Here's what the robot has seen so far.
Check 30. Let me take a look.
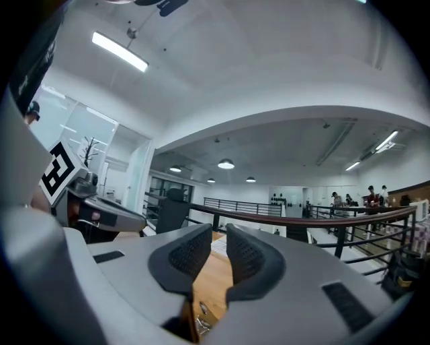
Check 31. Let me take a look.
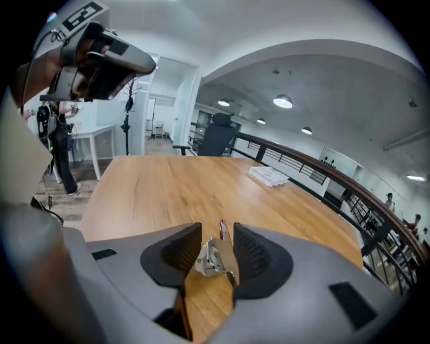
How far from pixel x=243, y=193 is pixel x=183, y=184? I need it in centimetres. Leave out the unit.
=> 23
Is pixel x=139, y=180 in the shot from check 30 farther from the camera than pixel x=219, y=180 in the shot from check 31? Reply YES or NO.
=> YES
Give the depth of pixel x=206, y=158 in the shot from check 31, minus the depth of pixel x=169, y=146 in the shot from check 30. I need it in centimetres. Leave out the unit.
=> -192
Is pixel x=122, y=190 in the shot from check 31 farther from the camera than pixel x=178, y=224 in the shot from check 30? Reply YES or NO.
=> NO
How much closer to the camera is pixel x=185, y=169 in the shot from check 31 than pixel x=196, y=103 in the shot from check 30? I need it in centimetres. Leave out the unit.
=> 185
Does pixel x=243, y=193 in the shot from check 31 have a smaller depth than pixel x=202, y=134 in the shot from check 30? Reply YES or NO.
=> YES
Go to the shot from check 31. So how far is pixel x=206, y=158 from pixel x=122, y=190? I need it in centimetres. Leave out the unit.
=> 52
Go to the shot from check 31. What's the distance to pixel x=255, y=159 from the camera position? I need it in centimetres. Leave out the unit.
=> 113
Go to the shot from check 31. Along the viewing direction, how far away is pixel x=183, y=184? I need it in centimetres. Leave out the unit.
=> 36
